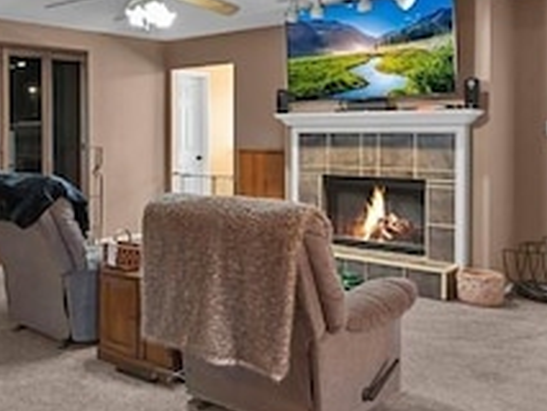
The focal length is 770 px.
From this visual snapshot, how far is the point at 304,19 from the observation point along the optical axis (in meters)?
7.22

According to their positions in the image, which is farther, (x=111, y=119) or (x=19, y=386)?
(x=111, y=119)

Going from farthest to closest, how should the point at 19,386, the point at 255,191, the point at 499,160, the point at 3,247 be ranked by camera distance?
the point at 255,191 > the point at 499,160 > the point at 3,247 > the point at 19,386

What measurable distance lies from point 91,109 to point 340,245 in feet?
9.94

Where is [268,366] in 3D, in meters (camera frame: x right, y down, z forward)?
(-0.03, 0.62, 3.04)

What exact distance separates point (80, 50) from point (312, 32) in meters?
2.47

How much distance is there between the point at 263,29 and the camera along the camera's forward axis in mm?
8401

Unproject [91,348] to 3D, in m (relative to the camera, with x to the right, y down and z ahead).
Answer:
(-1.06, 0.84, 4.41)

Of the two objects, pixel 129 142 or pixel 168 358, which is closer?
pixel 168 358

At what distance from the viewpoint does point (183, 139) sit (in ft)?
32.3

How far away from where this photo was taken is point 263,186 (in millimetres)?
8382

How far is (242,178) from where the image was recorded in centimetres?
850

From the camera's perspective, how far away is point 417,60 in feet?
22.1

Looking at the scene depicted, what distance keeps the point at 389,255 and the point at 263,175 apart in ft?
6.11

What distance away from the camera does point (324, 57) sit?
7.20 meters

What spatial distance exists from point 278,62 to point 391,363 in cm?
511

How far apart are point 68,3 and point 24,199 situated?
3.06 m

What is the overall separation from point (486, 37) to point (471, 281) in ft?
6.24

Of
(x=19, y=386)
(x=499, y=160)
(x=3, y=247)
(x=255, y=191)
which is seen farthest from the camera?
(x=255, y=191)

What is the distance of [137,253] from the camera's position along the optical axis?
4101mm

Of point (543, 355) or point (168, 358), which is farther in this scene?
point (543, 355)

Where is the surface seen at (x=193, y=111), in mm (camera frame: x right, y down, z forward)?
(-1050, -1204, 10006)

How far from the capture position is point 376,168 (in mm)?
7057
